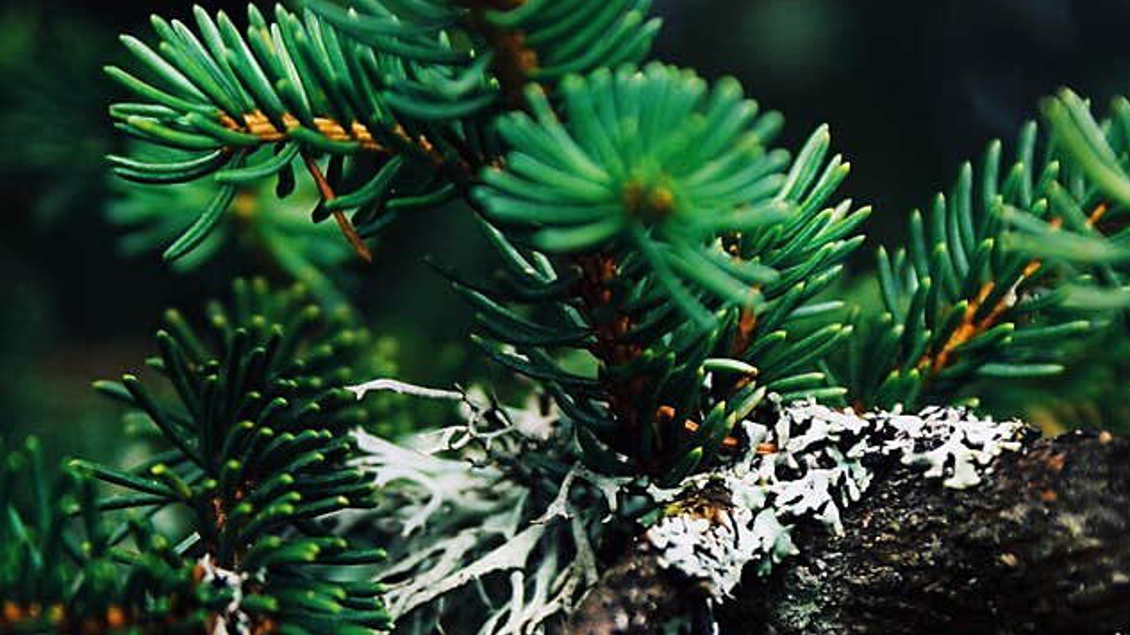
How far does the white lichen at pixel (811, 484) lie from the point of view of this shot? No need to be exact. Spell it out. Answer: Eighteen centimetres.
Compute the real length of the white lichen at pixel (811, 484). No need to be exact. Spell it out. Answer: Four centimetres.
